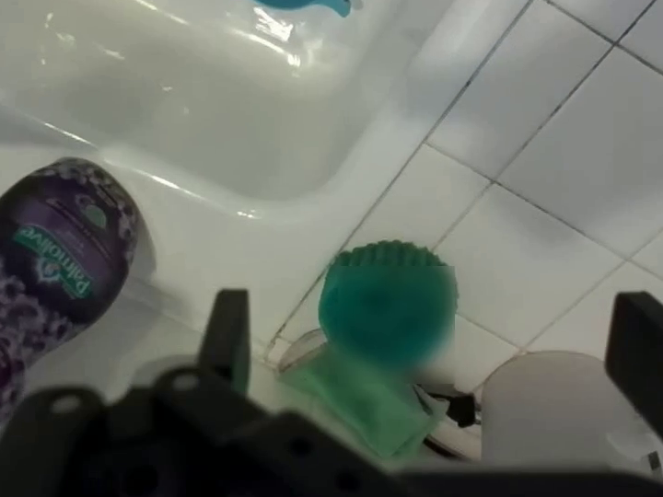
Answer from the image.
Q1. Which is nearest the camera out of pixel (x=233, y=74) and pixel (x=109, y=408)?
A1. pixel (x=109, y=408)

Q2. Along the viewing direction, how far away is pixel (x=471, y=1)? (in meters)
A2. 0.391

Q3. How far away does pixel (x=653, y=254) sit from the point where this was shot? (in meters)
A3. 0.467

